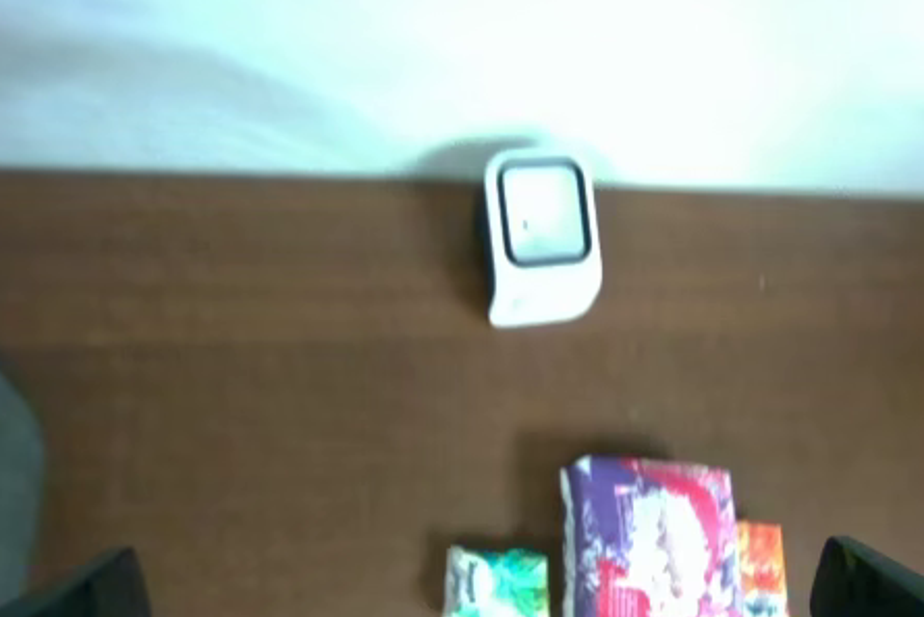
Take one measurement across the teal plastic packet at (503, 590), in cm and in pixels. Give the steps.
Actual size ≈ 7.2 cm
Endpoints: (446, 588), (547, 592)
Size in pixels = √((547 - 446)² + (592 - 588)²) = 101 px
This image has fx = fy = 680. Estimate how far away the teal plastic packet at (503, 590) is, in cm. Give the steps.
Depth = focal length · actual size / size in pixels = 680 · 7.2 / 101 = 48.5 cm
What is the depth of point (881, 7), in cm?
47.1
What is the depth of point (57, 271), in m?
0.51
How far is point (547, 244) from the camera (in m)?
0.53
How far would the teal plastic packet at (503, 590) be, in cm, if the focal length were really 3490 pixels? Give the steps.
Depth = focal length · actual size / size in pixels = 3490 · 7.2 / 101 = 248.8 cm
